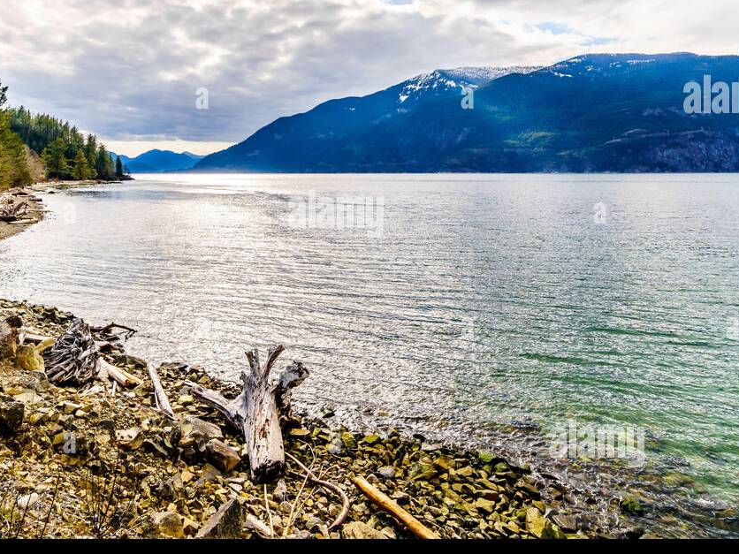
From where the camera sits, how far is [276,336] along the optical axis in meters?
19.4

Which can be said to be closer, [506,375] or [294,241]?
[506,375]

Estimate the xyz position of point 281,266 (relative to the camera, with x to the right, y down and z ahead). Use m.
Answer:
(-6.49, -0.80, 33.89)

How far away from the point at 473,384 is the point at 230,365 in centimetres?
822

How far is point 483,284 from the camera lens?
28.7 m

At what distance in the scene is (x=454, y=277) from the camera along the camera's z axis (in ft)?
101

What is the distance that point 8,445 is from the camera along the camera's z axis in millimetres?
7550

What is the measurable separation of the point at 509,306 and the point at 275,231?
118ft

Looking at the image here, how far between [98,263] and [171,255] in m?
5.66

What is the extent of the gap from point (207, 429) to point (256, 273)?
22088 mm

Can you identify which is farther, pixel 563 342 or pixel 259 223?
pixel 259 223

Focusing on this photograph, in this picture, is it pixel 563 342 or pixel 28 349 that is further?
pixel 563 342

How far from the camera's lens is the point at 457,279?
99.4 ft

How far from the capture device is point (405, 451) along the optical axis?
1151cm

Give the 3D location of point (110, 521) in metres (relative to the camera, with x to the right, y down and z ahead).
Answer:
(-3.54, 3.32, 6.32)

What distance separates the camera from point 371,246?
1681 inches

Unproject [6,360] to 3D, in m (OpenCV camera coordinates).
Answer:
(-10.41, 2.38, 12.89)

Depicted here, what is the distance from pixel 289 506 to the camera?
8455 mm

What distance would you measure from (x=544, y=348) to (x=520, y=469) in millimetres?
8305

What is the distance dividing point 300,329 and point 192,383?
6.86 metres

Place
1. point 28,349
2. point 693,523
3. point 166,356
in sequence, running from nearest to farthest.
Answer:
1. point 693,523
2. point 28,349
3. point 166,356

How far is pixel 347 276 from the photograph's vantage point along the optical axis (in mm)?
30782

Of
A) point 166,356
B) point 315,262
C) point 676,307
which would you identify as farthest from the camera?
point 315,262
